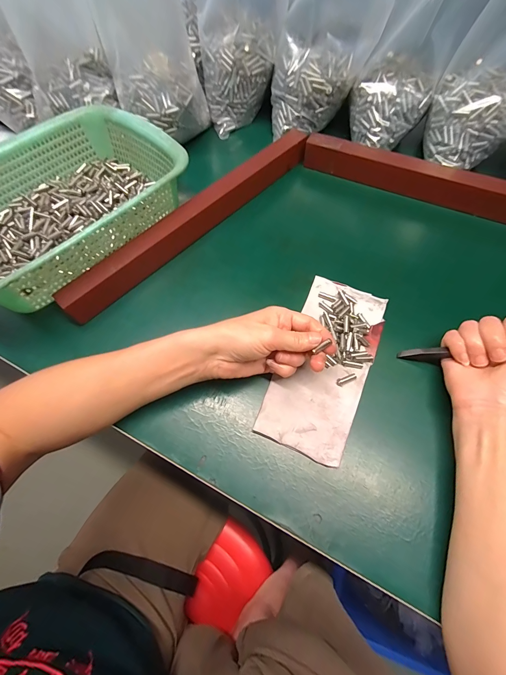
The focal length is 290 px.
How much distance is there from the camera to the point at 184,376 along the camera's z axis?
0.878ft

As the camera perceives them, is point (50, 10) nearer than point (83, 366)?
No

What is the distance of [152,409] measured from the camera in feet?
0.966

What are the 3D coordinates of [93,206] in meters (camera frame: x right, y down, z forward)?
(-0.203, -0.167, 0.372)

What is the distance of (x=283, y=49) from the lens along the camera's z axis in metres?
0.406

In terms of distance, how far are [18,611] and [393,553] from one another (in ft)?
0.907

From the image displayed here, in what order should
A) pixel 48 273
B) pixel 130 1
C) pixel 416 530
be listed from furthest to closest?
pixel 130 1, pixel 48 273, pixel 416 530

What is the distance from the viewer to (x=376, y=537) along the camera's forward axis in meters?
0.244

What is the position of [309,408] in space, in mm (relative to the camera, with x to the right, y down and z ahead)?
(55, 71, 289)

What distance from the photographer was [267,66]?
0.426 meters

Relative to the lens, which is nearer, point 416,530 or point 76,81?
point 416,530

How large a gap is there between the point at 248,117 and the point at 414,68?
248 millimetres

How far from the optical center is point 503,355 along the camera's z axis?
25.7 cm

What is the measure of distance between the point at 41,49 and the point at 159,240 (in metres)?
0.315

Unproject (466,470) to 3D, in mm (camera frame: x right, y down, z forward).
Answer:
(175, 109, 240)

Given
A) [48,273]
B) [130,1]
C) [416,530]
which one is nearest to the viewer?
[416,530]

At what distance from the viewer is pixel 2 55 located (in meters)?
0.433

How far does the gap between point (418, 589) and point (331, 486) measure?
9.3cm

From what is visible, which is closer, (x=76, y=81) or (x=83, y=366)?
(x=83, y=366)

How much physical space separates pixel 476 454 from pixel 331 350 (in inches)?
5.58

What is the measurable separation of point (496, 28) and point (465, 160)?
12.6cm

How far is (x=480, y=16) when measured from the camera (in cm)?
31.9

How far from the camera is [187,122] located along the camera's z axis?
43.6cm
